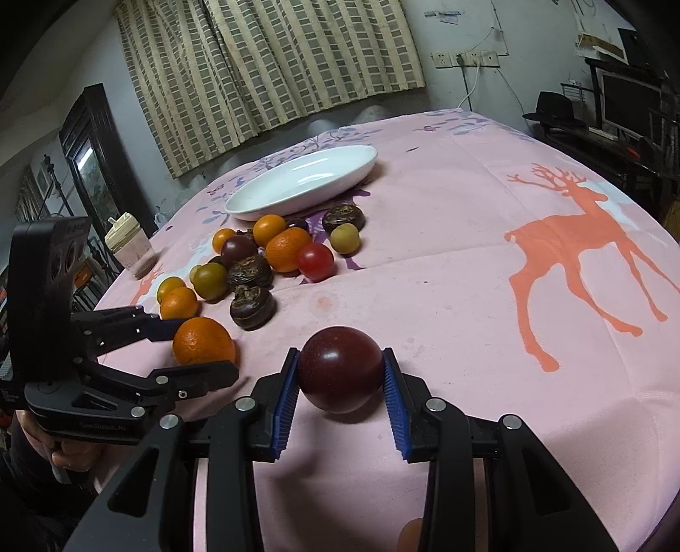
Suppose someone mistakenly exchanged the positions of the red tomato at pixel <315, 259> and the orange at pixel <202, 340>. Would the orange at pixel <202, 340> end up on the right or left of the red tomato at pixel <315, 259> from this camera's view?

right

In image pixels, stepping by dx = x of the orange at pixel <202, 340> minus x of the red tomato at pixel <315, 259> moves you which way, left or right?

left

